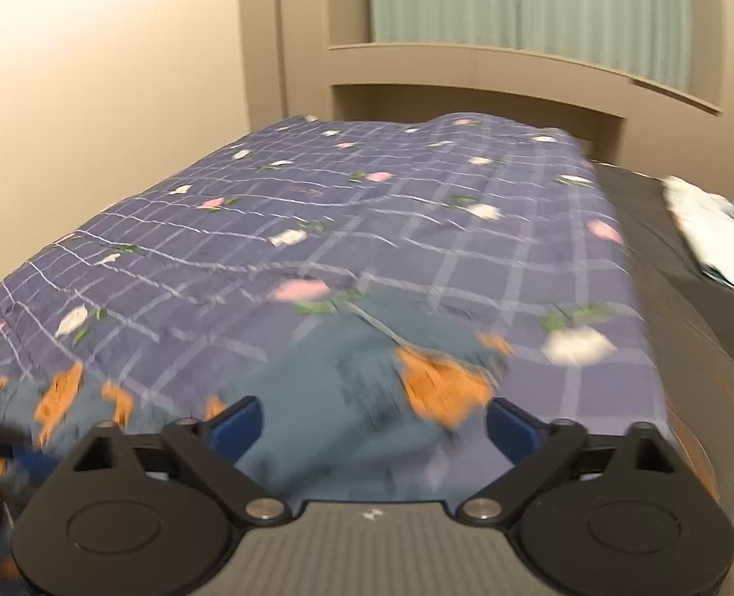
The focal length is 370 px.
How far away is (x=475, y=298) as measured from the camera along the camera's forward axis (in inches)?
12.48

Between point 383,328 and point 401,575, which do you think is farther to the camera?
point 383,328

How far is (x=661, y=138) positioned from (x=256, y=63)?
197.2 cm

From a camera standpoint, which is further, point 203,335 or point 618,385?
point 203,335

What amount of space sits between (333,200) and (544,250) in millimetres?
318

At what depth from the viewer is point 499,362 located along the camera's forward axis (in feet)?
0.830

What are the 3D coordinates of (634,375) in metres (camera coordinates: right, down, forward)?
(0.189, 0.053, 0.208)

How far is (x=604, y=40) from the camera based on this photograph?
1224mm

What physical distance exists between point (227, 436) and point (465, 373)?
0.608 feet

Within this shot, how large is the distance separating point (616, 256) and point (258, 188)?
1.850 ft

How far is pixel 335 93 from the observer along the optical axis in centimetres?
160.9

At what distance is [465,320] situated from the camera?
0.966 feet

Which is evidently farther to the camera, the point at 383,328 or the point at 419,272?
the point at 419,272

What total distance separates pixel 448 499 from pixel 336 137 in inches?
37.83

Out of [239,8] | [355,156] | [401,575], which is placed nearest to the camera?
[401,575]

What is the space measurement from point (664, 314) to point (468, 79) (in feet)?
4.487

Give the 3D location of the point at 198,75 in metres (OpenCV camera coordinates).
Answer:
(-0.826, -1.098, 1.441)

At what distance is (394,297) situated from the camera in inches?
12.65

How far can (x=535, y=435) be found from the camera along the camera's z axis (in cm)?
8.8

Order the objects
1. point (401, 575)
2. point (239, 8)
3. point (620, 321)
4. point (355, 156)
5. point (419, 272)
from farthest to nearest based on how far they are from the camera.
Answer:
point (239, 8)
point (355, 156)
point (419, 272)
point (620, 321)
point (401, 575)

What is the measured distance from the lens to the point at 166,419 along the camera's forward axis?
0.212 meters

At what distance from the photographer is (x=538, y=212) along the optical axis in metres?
0.462

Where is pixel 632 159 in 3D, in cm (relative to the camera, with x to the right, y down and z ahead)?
(110.9, -59.7, 118.1)
